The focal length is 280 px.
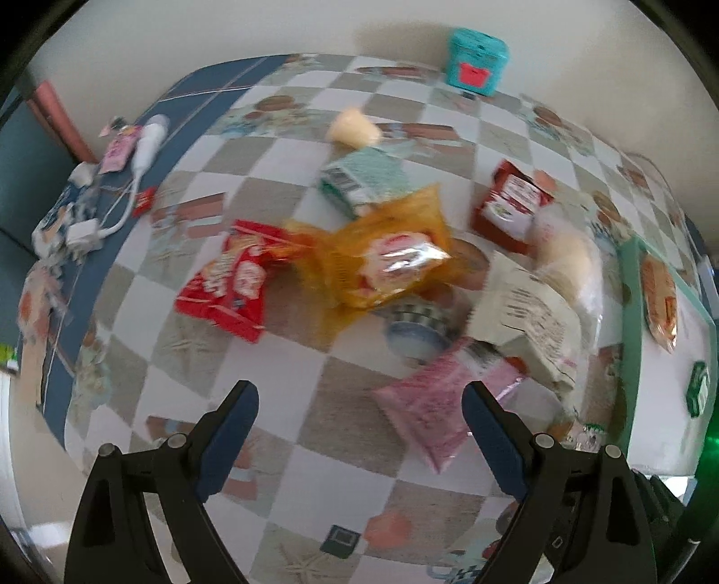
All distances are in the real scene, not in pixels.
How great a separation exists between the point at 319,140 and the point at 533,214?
20.8cm

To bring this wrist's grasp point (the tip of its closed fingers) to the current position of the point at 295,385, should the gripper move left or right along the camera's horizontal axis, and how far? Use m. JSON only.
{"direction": "left", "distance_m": 0.039}

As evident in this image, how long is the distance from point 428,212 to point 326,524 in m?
0.207

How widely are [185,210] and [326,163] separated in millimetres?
142

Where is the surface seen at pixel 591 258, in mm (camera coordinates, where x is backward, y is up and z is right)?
(-151, 38, 176)

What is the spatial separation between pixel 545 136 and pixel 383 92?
21.9 centimetres

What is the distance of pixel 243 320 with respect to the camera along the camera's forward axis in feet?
0.478

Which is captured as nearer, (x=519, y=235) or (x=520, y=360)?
(x=520, y=360)

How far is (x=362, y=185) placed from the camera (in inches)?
7.13

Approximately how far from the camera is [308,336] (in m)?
0.176

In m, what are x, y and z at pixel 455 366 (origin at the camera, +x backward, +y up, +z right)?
(-0.136, -0.030, 0.051)

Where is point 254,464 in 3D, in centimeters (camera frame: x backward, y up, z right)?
(-15.0, -10.1, -6.8)

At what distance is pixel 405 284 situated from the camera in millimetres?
153

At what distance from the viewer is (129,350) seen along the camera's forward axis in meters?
0.173

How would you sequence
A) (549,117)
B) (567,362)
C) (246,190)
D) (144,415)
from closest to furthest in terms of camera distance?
1. (567,362)
2. (144,415)
3. (246,190)
4. (549,117)

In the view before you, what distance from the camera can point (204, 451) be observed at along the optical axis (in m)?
0.064

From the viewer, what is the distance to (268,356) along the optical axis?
0.173 meters

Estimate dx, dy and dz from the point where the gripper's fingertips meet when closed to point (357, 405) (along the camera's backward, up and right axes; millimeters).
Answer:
(-32, -25, 0)

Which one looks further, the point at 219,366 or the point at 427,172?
the point at 427,172

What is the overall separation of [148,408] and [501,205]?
12.33 inches

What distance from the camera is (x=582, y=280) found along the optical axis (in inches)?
5.75

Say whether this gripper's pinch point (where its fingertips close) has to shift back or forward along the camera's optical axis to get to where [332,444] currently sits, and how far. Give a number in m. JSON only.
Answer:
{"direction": "forward", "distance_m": 0.024}

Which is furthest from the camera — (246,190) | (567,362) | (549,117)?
(549,117)

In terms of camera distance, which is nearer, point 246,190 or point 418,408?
point 418,408

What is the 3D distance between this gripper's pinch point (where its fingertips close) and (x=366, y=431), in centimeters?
4.8

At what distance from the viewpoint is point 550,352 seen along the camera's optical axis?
0.391 ft

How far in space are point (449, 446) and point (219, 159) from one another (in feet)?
1.050
